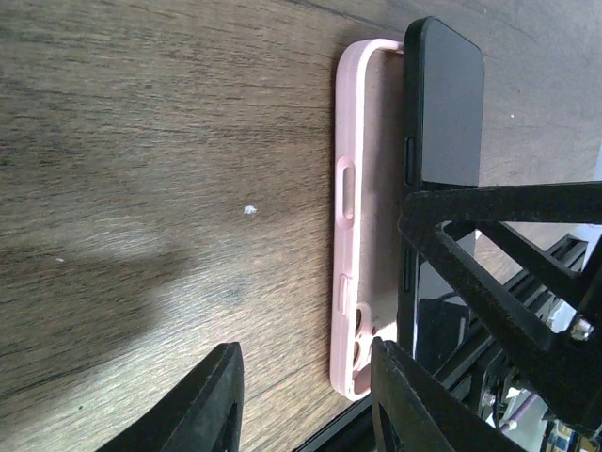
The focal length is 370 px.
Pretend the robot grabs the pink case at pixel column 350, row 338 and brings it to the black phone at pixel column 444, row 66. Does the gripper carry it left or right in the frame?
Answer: right
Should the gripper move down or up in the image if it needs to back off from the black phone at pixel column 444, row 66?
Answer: down
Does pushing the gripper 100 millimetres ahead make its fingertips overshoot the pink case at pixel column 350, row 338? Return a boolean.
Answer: true
